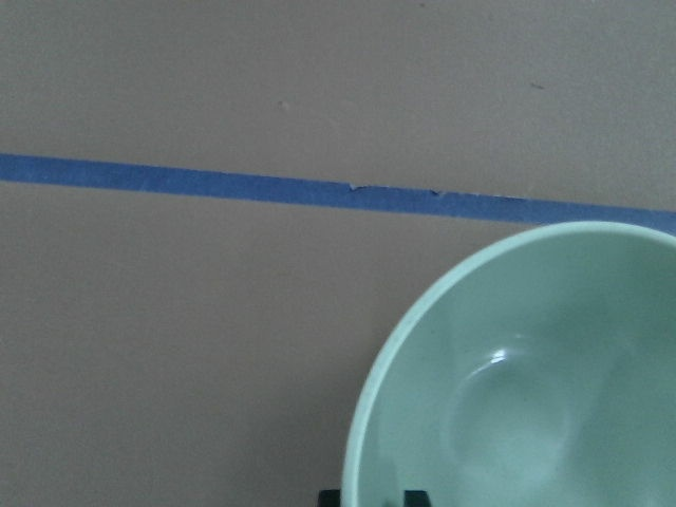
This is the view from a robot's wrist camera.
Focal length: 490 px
> Find the distance between the spot at (83, 223) and the camera.
0.174 meters
> Next, the distance between the spot at (378, 128) and the spot at (308, 325).
0.080 meters
> The spot at (83, 223) and the spot at (200, 423): distance?
0.081 meters
> For this image, determine the depth of the spot at (308, 325).
0.178 meters
> Depth reading at the spot at (132, 138)?
0.180 meters
> What's the depth of the spot at (161, 335) in this frame?
0.172 meters
